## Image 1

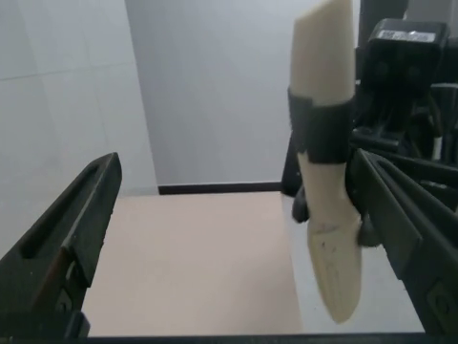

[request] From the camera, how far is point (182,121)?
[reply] 1763 millimetres
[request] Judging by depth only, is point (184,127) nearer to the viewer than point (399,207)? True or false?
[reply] false
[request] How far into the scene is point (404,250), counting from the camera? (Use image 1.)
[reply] 95 millimetres
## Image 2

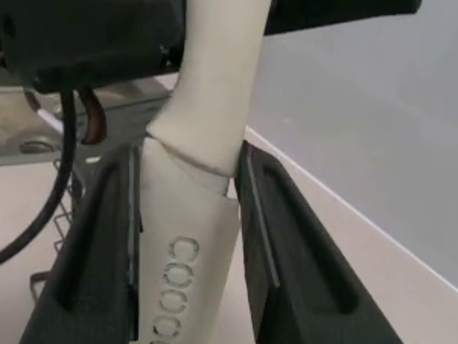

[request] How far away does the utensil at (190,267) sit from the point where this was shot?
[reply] 119 millimetres
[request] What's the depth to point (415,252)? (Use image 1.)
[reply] 90 millimetres
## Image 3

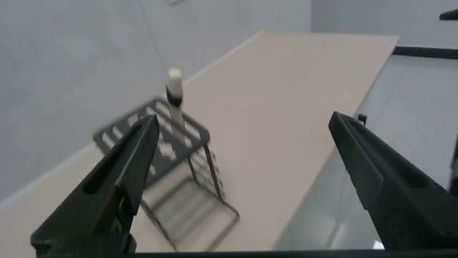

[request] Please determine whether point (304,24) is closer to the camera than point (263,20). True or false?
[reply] false
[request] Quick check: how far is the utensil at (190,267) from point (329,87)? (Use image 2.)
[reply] 788 millimetres
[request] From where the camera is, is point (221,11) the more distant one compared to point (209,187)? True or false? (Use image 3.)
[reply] true
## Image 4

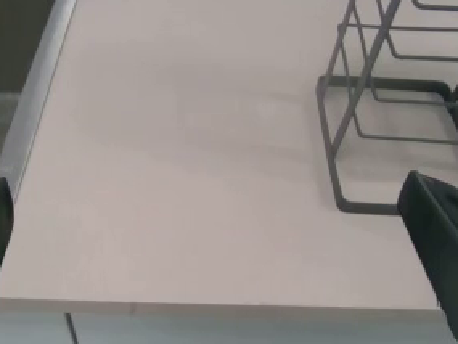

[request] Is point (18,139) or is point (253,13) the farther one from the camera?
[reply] point (253,13)
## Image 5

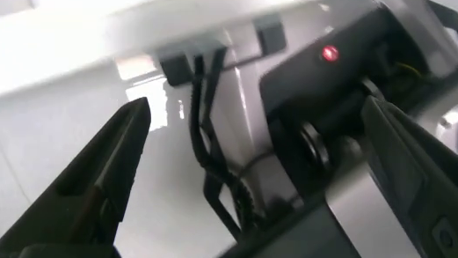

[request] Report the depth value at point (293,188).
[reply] 458 millimetres
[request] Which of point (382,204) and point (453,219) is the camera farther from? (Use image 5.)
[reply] point (382,204)
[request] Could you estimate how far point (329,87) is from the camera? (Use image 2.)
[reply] 870 millimetres
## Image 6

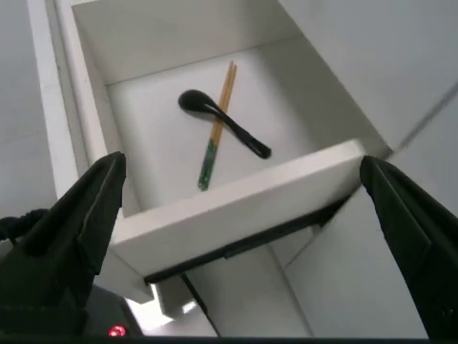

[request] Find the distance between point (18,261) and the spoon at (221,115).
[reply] 415 millimetres
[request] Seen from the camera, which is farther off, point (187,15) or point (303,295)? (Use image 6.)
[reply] point (303,295)
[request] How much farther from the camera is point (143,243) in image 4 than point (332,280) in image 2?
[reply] 282 millimetres
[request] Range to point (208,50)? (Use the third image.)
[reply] 997 millimetres
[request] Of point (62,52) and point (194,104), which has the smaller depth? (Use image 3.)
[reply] point (62,52)
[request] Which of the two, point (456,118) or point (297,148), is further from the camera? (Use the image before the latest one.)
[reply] point (297,148)
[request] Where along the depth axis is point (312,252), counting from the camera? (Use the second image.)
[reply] 94 millimetres
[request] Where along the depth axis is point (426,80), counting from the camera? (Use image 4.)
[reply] 533 millimetres
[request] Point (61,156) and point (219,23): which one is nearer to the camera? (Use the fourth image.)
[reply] point (61,156)
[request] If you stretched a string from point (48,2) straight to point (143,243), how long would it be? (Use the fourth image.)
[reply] 438 millimetres
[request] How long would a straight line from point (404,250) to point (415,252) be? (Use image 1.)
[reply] 5 millimetres
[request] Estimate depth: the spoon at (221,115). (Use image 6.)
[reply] 470 millimetres
